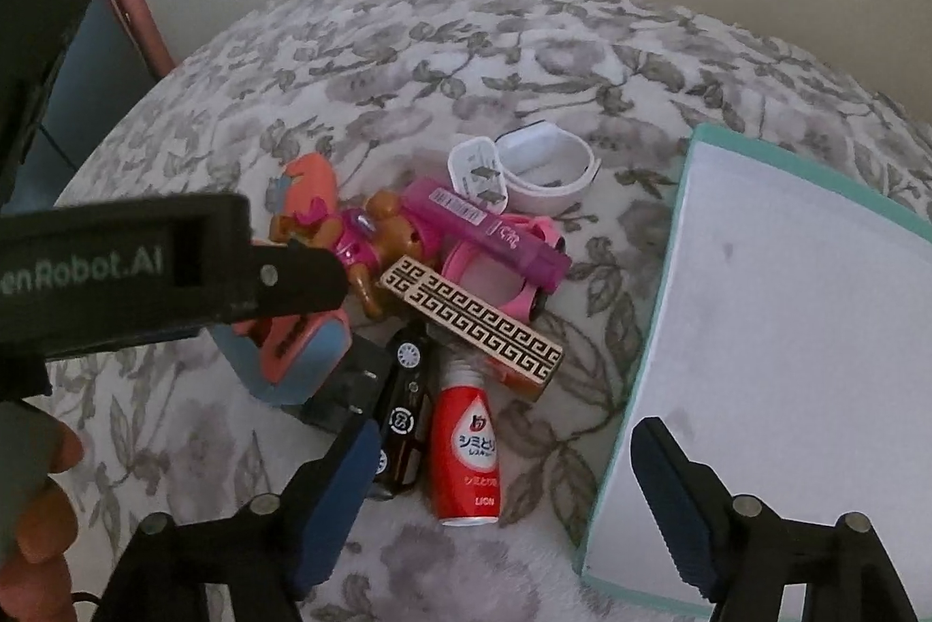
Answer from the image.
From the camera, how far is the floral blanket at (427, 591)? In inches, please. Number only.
5.5
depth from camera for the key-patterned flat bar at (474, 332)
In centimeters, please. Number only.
15.8
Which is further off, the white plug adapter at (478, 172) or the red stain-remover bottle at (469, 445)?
white plug adapter
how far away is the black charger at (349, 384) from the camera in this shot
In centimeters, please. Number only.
14.4
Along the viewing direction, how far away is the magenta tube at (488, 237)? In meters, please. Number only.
0.175
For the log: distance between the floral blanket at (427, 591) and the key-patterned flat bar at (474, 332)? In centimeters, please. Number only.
10.8
